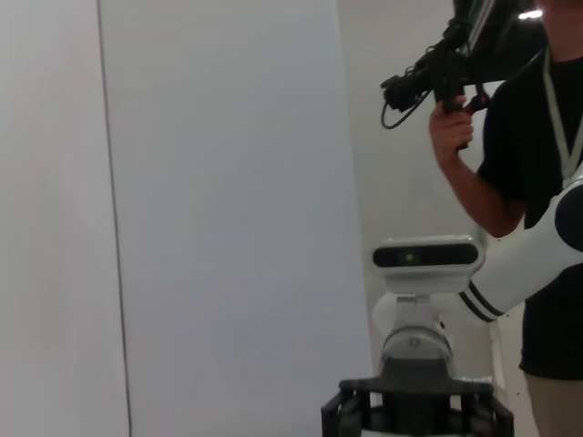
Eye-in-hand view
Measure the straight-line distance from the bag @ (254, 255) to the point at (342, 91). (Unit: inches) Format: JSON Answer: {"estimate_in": null}
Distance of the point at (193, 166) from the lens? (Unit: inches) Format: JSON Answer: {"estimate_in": 35.0}
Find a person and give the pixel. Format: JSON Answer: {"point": [519, 137]}
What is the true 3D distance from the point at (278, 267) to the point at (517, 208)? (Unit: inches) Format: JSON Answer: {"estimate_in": 17.4}
